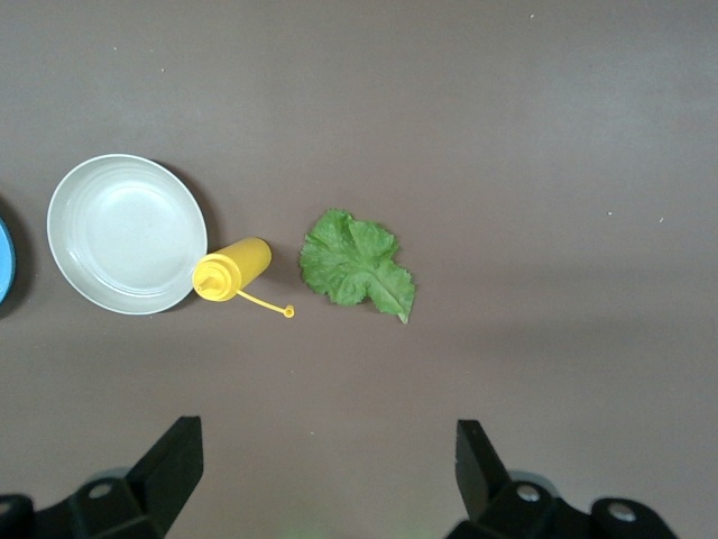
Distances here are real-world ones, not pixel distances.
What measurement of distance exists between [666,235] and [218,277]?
0.54 m

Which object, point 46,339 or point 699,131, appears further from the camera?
point 46,339

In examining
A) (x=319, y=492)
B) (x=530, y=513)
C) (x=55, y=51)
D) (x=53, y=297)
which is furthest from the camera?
(x=319, y=492)

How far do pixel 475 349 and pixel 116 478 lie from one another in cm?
51.5

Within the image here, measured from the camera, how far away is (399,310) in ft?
1.81

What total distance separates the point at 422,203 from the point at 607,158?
0.750 feet

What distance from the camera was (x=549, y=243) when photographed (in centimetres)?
54.4

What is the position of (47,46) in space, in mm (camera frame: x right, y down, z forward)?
(-370, -265, 507)

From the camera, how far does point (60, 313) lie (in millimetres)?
579

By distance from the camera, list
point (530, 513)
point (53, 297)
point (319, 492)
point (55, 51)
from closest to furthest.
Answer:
point (530, 513), point (55, 51), point (53, 297), point (319, 492)

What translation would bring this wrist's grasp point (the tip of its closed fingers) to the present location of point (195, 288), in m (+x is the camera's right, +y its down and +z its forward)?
(-0.145, -0.044, 0.242)

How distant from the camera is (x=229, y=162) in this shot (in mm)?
531

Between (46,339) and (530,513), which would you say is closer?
(530,513)

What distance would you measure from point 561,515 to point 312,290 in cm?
47.3

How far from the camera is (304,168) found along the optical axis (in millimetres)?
531

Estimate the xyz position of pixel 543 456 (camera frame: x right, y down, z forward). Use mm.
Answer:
(257, 262, 610)

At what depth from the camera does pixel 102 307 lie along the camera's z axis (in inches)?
21.91

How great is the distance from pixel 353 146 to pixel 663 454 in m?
0.60

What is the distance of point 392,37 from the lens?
49.7 centimetres

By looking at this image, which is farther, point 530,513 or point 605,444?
point 605,444

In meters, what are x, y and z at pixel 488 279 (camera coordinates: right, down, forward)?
(0.162, 0.010, 0.556)

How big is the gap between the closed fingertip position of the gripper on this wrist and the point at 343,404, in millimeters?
453

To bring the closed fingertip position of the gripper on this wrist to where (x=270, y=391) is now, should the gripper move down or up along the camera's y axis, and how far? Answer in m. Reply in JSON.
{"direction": "down", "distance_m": 0.105}

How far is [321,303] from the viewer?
22.39 inches

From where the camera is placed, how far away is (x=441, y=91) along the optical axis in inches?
20.01

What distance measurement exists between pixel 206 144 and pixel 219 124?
0.03 m

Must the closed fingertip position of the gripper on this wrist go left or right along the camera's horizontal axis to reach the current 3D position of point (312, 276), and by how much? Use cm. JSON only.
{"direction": "left", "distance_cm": 5.2}
